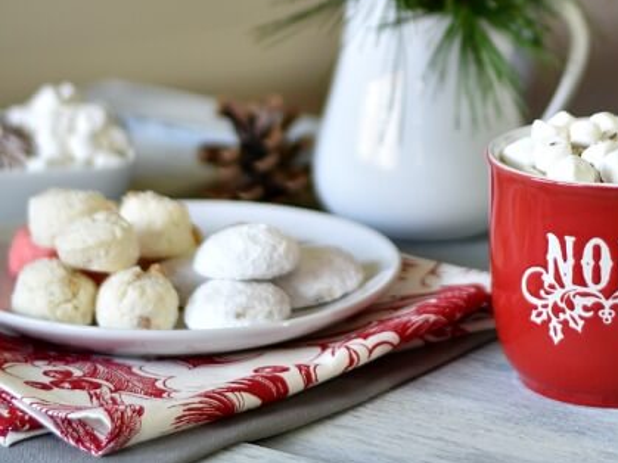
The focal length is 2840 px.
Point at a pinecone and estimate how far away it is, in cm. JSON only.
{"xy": [260, 154], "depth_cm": 136.6}
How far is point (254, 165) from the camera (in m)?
1.358
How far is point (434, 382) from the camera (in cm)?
111.8
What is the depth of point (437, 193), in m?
1.268
